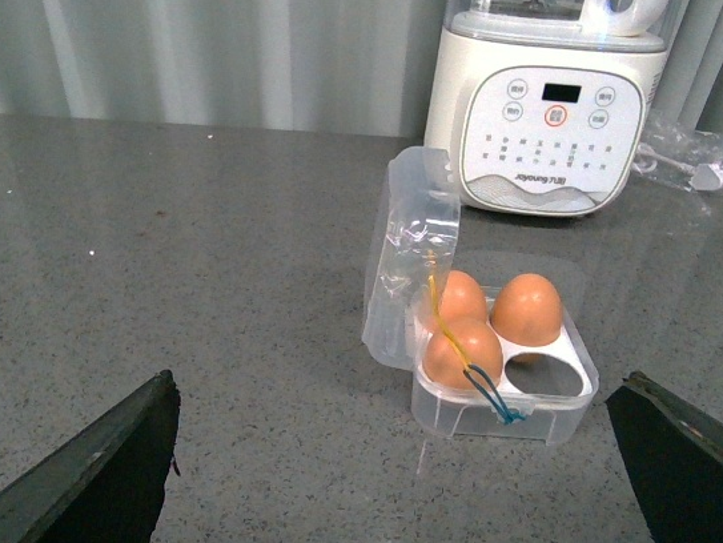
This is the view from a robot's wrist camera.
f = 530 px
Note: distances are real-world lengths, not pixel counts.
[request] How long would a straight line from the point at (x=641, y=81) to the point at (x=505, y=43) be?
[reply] 12.1 centimeters.
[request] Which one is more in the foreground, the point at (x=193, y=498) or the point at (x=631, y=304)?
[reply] The point at (x=193, y=498).
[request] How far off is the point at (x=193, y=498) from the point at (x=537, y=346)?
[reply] 20.3 centimeters.
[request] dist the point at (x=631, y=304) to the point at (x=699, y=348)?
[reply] 5.9 centimeters.
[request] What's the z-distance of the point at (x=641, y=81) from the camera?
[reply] 46.3 centimeters.
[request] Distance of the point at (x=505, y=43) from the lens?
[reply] 46.2 centimeters.
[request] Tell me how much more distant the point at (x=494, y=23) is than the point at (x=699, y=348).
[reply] 10.3 centimeters.
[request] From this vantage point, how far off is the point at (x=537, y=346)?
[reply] 31.0 centimeters.
